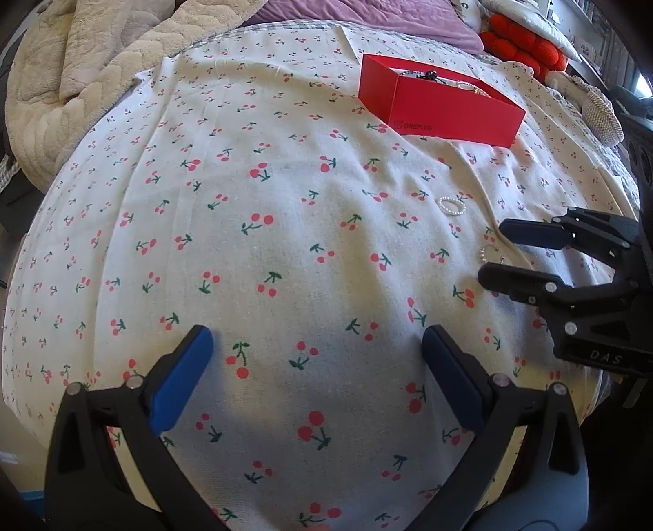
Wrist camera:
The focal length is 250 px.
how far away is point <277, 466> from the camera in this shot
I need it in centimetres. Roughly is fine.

8cm

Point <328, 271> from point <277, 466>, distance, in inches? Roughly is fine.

4in

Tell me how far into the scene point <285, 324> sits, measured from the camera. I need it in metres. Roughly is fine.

0.11m

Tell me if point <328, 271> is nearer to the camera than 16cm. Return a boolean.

true

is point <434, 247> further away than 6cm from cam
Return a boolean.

true

